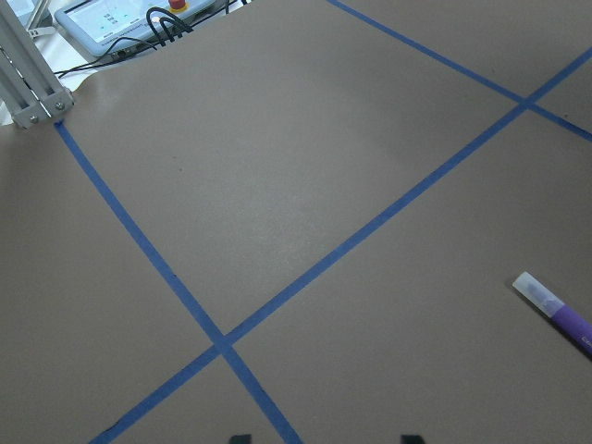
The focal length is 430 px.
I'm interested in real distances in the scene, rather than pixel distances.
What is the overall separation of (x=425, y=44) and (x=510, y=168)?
0.696 feet

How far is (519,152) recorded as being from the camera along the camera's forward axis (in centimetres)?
42.0

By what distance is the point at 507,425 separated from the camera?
0.947 feet

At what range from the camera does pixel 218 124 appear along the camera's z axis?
1.591ft

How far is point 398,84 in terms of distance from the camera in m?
0.494

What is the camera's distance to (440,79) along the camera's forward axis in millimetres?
492

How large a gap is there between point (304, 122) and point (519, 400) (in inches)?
12.90

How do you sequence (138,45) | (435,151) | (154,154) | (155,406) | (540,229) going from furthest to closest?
1. (138,45)
2. (154,154)
3. (435,151)
4. (540,229)
5. (155,406)

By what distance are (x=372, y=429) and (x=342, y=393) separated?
31 millimetres

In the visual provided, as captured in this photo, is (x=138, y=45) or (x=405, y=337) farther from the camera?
(x=138, y=45)

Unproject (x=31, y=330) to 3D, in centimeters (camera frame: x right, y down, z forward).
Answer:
(-22.4, 9.1, 36.3)

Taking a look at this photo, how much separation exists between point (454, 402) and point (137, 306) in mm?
261

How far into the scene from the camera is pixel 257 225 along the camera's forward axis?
40.2cm

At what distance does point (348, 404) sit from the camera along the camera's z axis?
306 mm

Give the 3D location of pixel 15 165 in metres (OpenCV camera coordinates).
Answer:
(-0.315, -0.066, 0.480)

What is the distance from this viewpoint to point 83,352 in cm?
34.7

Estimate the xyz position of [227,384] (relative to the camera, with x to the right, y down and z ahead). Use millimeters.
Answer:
(-52, 121, 322)

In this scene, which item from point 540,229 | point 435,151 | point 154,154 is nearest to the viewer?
point 540,229

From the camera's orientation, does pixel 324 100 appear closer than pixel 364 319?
No

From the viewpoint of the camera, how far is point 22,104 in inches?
19.24

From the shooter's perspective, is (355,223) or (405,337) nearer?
(405,337)

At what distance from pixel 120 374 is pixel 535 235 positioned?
36.0 centimetres

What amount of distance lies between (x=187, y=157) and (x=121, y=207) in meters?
0.085
